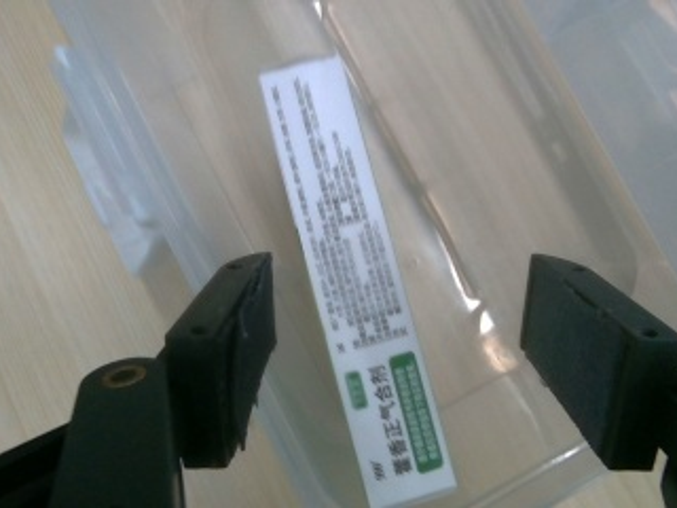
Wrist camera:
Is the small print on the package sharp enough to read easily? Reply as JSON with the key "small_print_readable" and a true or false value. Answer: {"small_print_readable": false}
How far from the camera would you say point (631, 216) is? No need to be exact. Answer: 23 centimetres
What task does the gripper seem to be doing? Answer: Picking up or placing a package
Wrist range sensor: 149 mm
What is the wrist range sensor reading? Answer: 149 mm
Give the depth of the box at (354, 263) relative to the camera. No need to be exact. Answer: 14 centimetres
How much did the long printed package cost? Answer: The photo doesn't show what it cost, so I can't tell.
